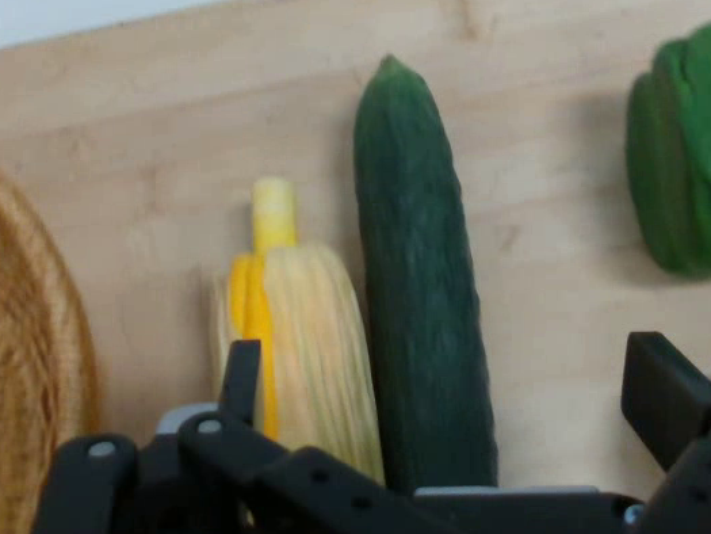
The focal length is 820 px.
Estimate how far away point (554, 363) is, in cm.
30.1
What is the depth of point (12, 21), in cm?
39.0
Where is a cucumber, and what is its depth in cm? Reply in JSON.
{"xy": [429, 366], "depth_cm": 25.8}
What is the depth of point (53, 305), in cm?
24.8
